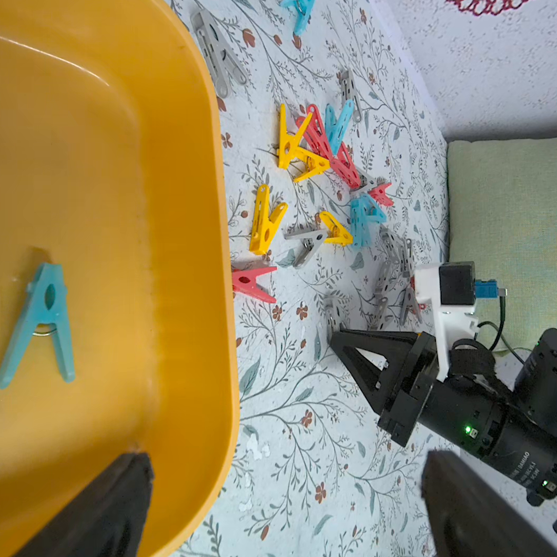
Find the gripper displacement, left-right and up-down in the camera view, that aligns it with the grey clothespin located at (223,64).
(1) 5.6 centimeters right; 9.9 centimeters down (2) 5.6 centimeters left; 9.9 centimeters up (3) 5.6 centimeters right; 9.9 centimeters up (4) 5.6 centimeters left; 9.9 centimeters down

(2)

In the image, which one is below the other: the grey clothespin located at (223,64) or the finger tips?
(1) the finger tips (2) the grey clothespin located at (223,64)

(1)

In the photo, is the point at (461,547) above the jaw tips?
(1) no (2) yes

(1)

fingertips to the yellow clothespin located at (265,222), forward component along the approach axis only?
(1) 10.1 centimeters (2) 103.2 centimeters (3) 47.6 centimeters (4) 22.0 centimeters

(4)

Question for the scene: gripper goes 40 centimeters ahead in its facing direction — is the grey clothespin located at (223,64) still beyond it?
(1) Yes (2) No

(2)

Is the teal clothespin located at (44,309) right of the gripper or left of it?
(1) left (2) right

(1)

